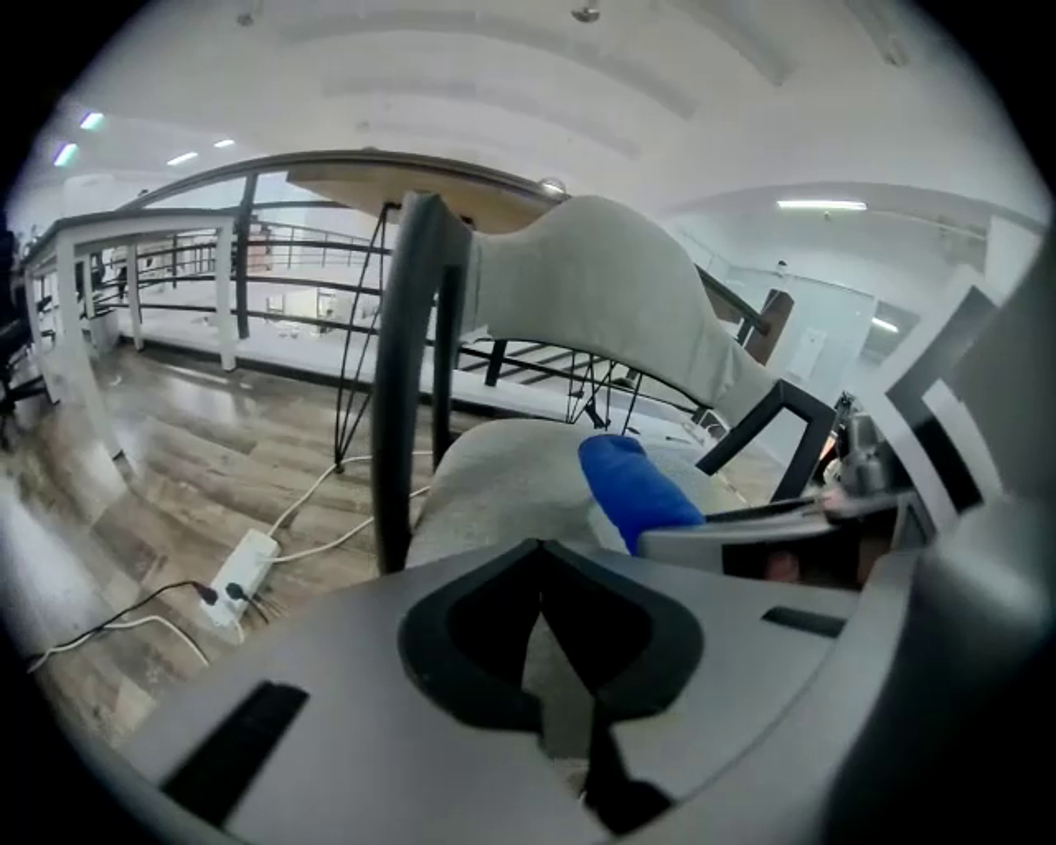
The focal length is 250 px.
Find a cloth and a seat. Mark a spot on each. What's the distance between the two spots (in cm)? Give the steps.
Cloth: at (637, 487), depth ≈ 14.1 cm
Seat: at (497, 471), depth ≈ 21.8 cm
Difference across the image ≈ 9.5 cm
Depth difference = 21.8 - 14.1 = 7.7 cm
Total distance = √(difference across the image² + depth difference²) = √(9.5² + 7.7²) = 12.2 cm
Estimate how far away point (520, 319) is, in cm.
32.1
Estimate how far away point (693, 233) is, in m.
2.774
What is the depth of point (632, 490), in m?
0.141
